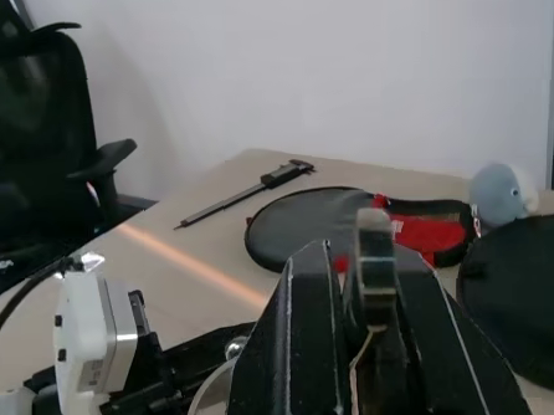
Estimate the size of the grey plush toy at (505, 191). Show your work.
Physical size: about 6.2 cm
Edge pixels: (474, 207), (530, 179)
Apparent size = sqrt((530 - 474)^2 + (207 - 179)^2) = 63 px
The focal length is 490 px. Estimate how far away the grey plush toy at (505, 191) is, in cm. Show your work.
Distance from the camera = focal length * physical size / apparent size = 490 * 6.2 / 63 = 48.2 cm
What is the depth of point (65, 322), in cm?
23.2
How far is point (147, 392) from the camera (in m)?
0.25
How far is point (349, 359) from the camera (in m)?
0.07
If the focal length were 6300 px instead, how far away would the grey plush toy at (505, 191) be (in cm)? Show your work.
Distance from the camera = focal length * physical size / apparent size = 6300 * 6.2 / 63 = 620.0 cm
